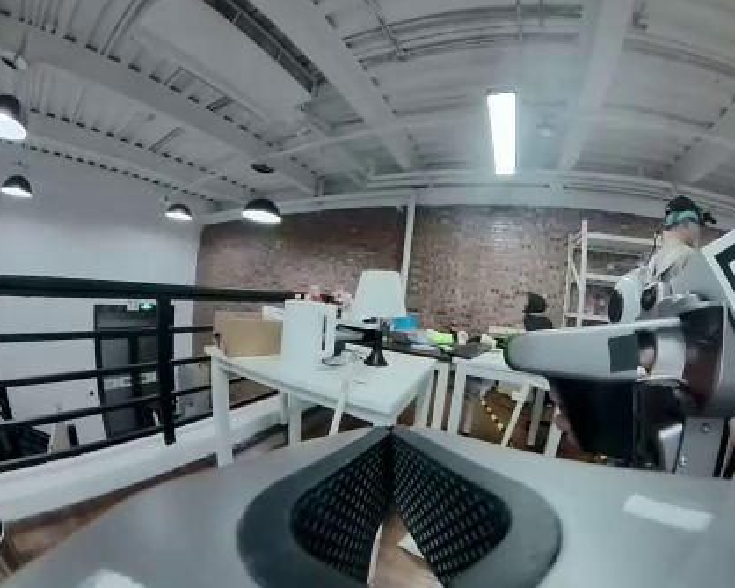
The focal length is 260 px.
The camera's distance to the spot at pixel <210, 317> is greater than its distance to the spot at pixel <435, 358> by 4.62 m.
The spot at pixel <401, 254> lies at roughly 3.80 m from the camera.
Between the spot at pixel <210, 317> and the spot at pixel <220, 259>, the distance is 1.41 m.
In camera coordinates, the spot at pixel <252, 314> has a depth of 1.17 m.
